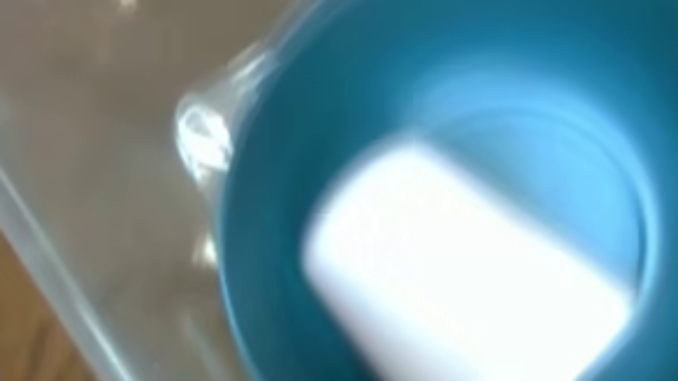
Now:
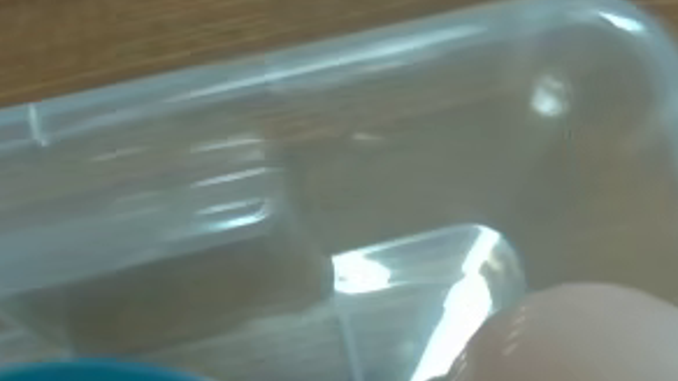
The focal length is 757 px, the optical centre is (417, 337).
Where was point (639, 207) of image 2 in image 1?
out of view
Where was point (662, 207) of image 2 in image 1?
out of view
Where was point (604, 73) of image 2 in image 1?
out of view
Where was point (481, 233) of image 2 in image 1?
out of view
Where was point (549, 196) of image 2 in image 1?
out of view
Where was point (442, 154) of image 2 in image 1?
out of view
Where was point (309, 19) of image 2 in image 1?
out of view
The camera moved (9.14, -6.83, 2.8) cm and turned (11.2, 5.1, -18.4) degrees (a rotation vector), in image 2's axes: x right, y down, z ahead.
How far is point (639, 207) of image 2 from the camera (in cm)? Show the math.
Match in image 1: out of view, so can't triangulate
Estimated depth: about 30.2 cm
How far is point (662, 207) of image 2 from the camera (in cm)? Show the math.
Match in image 1: out of view, so can't triangulate
Estimated depth: about 30.2 cm
